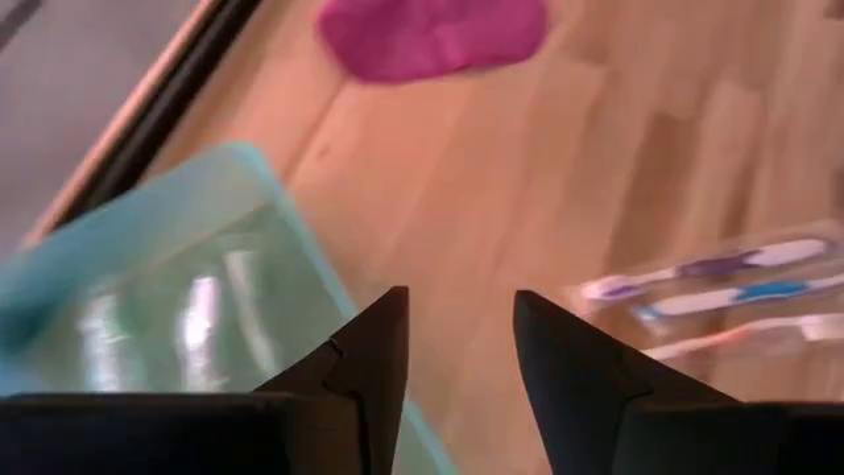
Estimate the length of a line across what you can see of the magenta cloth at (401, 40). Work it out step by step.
Actual size ≈ 16.9 cm
Edge pixels: (326, 40), (541, 40)
Size in the image = 541 - 326 = 215 px
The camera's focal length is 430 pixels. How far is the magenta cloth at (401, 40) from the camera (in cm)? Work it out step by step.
Depth = focal length * actual size / size in the image = 430 * 16.9 / 215 = 33.8 cm
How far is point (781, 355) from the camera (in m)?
0.274
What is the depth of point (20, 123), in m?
0.305
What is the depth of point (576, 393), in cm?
7.3
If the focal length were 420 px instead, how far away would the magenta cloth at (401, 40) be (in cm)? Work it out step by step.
Depth = focal length * actual size / size in the image = 420 * 16.9 / 215 = 33.0 cm
